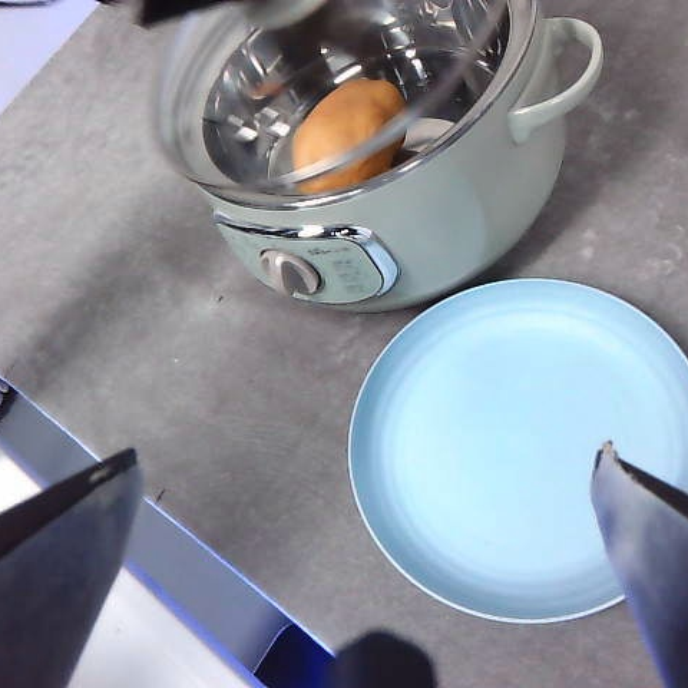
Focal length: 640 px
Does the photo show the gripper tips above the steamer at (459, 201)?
No.
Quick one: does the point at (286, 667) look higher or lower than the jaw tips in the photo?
Lower.
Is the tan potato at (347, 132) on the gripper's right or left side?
Left.
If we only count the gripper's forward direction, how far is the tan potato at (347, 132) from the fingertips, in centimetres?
31.2 cm.
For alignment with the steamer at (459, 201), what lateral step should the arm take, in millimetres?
Right 51 mm.
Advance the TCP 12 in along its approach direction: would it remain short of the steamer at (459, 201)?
No.
